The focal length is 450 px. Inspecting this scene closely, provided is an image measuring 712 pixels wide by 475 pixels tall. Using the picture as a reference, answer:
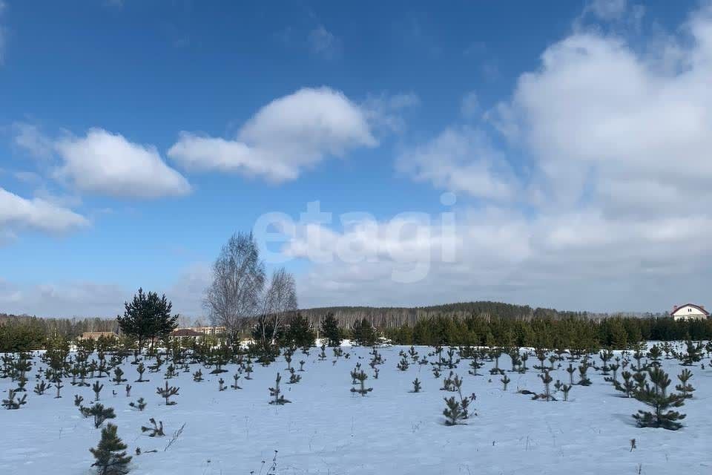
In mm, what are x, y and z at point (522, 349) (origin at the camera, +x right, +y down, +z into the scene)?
(15106, 10194, 40375)

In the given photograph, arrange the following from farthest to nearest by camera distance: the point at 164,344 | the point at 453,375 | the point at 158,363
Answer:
1. the point at 164,344
2. the point at 158,363
3. the point at 453,375

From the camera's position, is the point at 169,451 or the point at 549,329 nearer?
the point at 169,451

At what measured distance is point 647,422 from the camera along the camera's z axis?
11.1 meters

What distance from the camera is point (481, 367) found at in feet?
85.3

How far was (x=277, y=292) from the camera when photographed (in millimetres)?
47969

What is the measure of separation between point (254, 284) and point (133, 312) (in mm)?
11165

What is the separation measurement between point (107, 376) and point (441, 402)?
63.2 ft

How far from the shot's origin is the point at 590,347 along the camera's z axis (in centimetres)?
3403

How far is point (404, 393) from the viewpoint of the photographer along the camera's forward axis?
58.4ft

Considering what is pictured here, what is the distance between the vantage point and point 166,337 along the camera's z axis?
41.3 metres

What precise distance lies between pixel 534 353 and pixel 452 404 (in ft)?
88.9

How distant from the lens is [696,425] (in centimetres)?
1098

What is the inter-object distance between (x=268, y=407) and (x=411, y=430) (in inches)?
231

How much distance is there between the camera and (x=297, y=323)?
41625 mm

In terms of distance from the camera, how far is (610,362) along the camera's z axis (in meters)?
26.5

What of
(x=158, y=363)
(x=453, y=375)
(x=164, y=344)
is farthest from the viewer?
(x=164, y=344)

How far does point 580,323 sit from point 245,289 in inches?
1351

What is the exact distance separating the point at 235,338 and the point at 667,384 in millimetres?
29049

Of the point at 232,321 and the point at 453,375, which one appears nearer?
the point at 453,375

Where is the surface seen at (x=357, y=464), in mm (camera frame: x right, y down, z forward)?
(37, 4577, 8961)

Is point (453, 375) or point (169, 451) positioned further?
point (453, 375)

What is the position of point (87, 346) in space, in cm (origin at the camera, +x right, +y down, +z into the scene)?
(-1988, 809, 3291)
